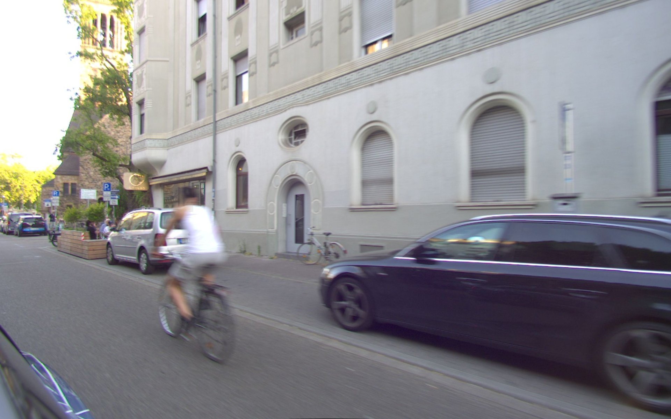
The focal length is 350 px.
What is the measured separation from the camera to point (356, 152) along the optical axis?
9368mm

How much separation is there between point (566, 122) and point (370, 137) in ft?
14.6

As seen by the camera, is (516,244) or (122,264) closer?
(516,244)

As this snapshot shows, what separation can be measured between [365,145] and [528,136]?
13.1 feet

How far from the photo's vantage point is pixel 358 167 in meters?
9.35

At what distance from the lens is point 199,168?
15.0 meters

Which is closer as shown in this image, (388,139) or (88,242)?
(388,139)

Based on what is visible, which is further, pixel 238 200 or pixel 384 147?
pixel 238 200

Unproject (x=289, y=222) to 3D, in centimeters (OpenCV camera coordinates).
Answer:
(-132, 45, 1138)

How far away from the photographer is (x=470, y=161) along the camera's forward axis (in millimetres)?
7421

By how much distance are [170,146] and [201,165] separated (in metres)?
3.30

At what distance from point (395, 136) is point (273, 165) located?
15.2ft

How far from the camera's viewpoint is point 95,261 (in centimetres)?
1162

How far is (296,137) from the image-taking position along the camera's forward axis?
12530mm

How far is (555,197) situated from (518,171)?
52.9 inches

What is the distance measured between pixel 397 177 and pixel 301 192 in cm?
365

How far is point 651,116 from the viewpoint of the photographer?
5410 millimetres

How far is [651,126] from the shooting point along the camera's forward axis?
17.8ft

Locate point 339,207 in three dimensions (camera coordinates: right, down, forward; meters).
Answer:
(0.25, -0.03, 9.57)

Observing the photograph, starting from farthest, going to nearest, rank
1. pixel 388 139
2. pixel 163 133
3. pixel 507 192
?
1. pixel 163 133
2. pixel 388 139
3. pixel 507 192

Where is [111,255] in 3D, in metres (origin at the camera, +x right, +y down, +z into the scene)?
(-6.47, 1.36, 10.31)

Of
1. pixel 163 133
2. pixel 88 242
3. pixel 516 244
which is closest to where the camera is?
pixel 516 244

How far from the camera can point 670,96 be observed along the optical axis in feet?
17.8
